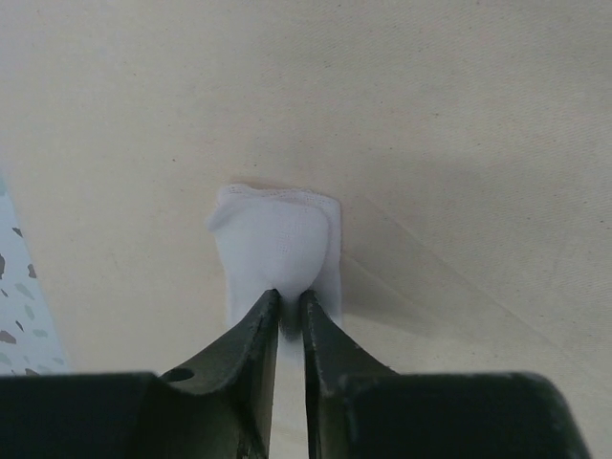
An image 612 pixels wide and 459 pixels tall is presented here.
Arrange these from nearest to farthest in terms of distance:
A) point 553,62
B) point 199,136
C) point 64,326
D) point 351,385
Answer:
point 351,385 < point 553,62 < point 199,136 < point 64,326

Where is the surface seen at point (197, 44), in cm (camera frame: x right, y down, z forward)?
(-3.7, -6.1, 12.1)

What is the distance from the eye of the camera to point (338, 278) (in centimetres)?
14.1

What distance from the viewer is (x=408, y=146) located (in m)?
0.112

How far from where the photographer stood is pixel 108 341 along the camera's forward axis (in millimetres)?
216

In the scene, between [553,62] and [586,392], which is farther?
[586,392]

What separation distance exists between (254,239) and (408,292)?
2.37 inches

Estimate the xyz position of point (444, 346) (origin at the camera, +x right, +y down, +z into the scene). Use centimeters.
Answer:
(4.9, 4.3, 13.8)

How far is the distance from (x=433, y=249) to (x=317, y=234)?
0.040 m

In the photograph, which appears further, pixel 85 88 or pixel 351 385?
pixel 85 88

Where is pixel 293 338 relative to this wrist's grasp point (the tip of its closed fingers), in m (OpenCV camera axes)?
(0.000, 0.020, 0.009)

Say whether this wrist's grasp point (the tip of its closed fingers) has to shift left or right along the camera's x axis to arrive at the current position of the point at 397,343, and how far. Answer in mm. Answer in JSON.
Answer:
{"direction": "right", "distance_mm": 41}

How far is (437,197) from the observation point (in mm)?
116

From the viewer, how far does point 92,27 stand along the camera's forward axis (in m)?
0.131

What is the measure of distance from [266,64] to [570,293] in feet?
0.388

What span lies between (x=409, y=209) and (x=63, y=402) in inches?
4.16

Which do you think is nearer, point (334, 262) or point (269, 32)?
point (269, 32)

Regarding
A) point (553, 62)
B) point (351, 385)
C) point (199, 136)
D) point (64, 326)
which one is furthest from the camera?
point (64, 326)

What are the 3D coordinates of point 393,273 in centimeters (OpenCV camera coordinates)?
(2.9, 1.4, 13.2)

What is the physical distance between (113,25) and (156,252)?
9.1 cm

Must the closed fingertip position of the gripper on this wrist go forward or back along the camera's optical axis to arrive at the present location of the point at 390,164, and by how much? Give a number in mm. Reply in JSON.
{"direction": "back", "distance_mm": 32}

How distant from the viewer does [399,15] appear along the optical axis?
9.8 centimetres

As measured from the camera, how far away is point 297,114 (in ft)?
0.392

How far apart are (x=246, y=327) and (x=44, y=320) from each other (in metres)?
0.202

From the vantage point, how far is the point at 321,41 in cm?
10.8

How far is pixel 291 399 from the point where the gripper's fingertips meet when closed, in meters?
0.066

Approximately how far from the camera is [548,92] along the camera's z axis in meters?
0.094
